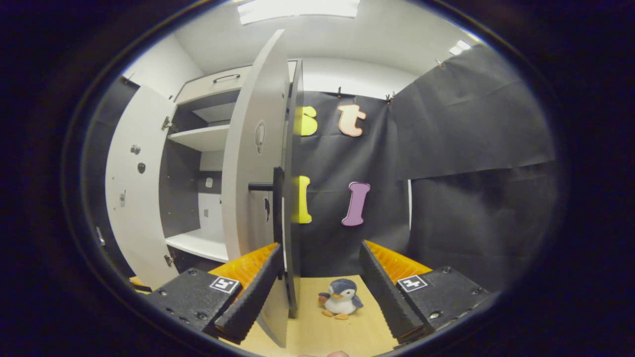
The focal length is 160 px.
Operator: Tell which is farther away: the surface at <415, 266> or the surface at <338, 181>.
(1) the surface at <338, 181> (2) the surface at <415, 266>
Robot: (1)
Operator: dist the surface at <219, 89> to the surface at <319, 199>?
(1) 1.062 m (2) 0.742 m
Robot: (2)
Operator: From the camera, how far is the surface at <219, 89>?
(1) 0.372 m (2) 0.798 m (3) 1.711 m (4) 0.174 m
Robot: (1)
Operator: Determine whether the surface at <310, 280> is positioned at a distance of less than 2 m from the camera.
(1) Yes (2) No
Robot: (1)
Operator: Out of the surface at <236, 285> and the surface at <315, 99>, which is closer in?
(1) the surface at <236, 285> (2) the surface at <315, 99>
Robot: (1)
Operator: So how far away from us is the surface at <319, 199> in this picture?
(1) 0.831 m (2) 0.222 m (3) 0.429 m
Robot: (1)
Operator: I want to know how far the surface at <236, 285> is from the surface at <338, 181>.
(1) 0.461 m (2) 1.393 m (3) 2.421 m (4) 0.802 m
Robot: (4)
